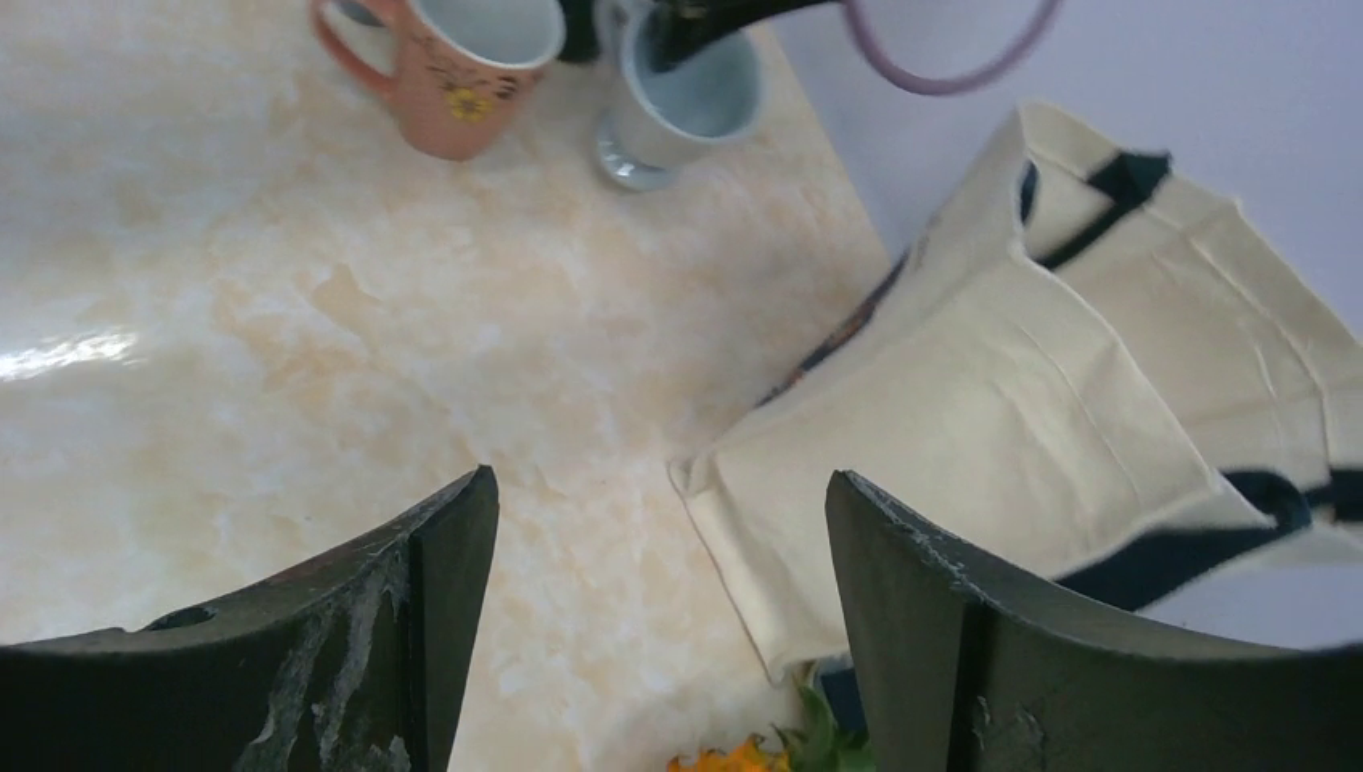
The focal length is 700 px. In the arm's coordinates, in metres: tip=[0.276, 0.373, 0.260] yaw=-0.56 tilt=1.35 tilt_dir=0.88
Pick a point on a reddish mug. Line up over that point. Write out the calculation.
Reddish mug: at (466, 95)
Where the gripper would land: (414, 618)
Error right in the picture ≈ -0.032 m (measured in the arm's xy plane; from this camera angle, the point appears right of the landing spot)
Error up in the picture ≈ 0.248 m
Picture right, in the arm's axes = (cos(yaw), sin(yaw)) = (cos(-0.56), sin(-0.56)) = (0.847, -0.531)
Picture up, in the arm's axes = (-sin(yaw), cos(yaw)) = (0.531, 0.847)
Move = error right · picture right + error up · picture up = -0.032 · (0.847, -0.531) + 0.248 · (0.531, 0.847) = (0.105, 0.227) m
Target = tip + move = (0.276, 0.373) + (0.105, 0.227) = (0.381, 0.600) m
Length of the move = √(0.105² + 0.227²) = 0.250 m
Lined up before the move (within 0.02 m)? 0.250 ≥ 0.02, so no
